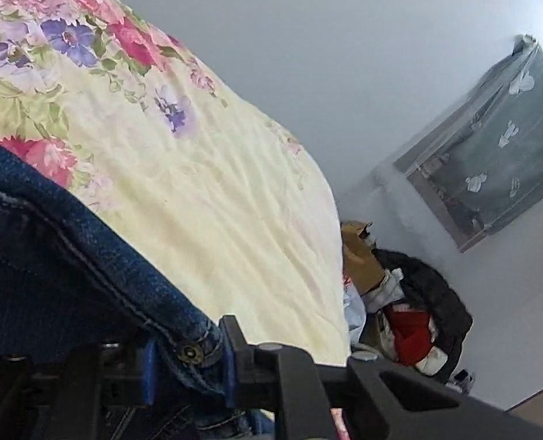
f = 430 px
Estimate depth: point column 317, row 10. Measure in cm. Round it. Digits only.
170

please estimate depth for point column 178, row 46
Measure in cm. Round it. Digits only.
79

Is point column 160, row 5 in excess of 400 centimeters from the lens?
no

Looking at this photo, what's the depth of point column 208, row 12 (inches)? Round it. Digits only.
66

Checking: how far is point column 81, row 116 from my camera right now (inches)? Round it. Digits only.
17

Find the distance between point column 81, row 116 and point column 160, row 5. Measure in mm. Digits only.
1472

